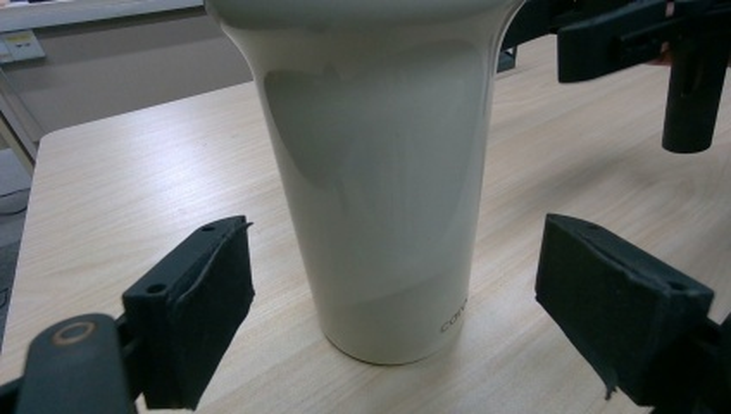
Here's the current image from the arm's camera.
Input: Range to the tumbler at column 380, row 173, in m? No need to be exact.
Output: 0.12 m
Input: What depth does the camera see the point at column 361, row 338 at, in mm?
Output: 167 mm
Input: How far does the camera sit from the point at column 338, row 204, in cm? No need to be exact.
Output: 13 cm
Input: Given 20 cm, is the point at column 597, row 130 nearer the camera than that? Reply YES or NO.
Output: NO
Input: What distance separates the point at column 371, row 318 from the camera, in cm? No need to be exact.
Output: 16 cm
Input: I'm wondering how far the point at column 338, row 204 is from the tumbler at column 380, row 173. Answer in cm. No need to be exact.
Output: 2 cm
